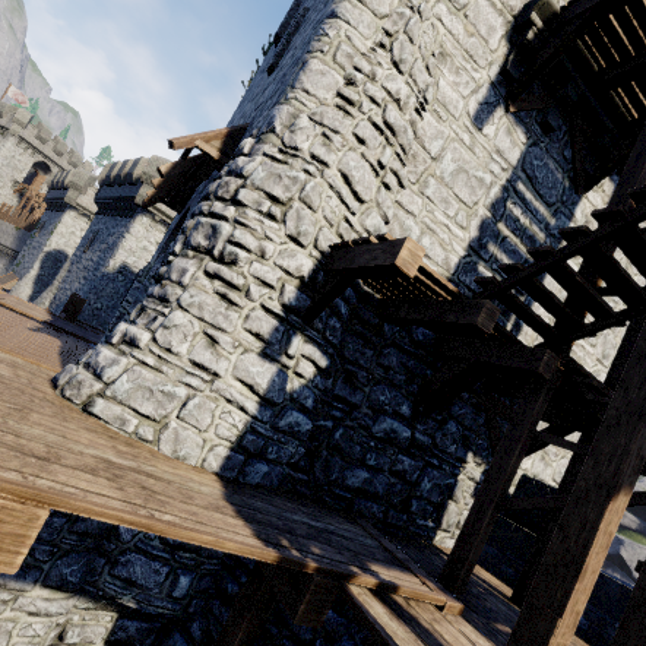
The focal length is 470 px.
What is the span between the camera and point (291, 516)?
5.59 metres

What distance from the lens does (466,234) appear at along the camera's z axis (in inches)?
336

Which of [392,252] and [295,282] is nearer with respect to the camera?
[392,252]

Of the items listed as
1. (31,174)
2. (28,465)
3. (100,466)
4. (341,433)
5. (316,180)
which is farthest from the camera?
(31,174)

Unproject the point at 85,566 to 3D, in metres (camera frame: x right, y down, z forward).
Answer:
(-2.68, 2.81, 5.46)

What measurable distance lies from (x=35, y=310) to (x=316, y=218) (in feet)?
44.2

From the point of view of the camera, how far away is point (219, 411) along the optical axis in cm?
616

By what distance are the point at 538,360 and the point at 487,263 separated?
317 cm

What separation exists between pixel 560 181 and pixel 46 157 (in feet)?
245

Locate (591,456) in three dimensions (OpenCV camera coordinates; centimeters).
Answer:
(221, 110, 351)

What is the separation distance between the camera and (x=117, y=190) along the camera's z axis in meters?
36.1

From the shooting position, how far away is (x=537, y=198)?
9190mm

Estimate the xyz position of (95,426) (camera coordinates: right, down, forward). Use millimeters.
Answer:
(-2625, 1246, 5772)

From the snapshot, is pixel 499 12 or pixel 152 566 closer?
pixel 152 566

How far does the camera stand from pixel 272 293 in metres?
6.54

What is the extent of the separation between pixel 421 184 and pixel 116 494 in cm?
651

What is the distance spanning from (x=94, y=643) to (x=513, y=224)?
30.5ft

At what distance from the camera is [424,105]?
7933mm

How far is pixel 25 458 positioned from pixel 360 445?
4.71 metres

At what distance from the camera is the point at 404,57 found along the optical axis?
7581mm

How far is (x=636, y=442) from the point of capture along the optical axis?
3.28m

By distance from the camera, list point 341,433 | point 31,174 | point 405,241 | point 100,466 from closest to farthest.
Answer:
1. point 100,466
2. point 405,241
3. point 341,433
4. point 31,174

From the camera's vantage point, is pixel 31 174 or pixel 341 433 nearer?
pixel 341 433
